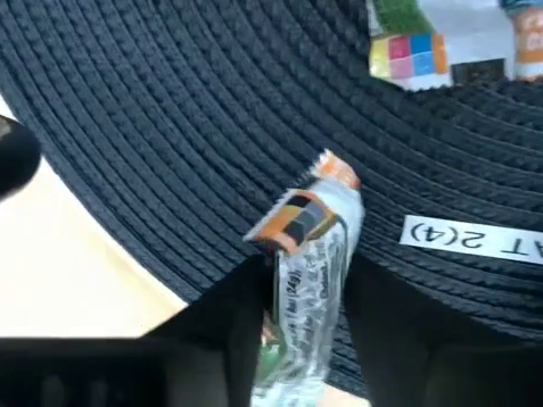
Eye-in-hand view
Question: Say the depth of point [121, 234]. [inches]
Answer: Depth: 4.8 inches.

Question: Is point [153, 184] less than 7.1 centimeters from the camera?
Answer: No

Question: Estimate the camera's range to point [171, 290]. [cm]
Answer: Its depth is about 12.5 centimeters.

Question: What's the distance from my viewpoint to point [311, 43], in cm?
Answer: It's 9.2 centimeters away.

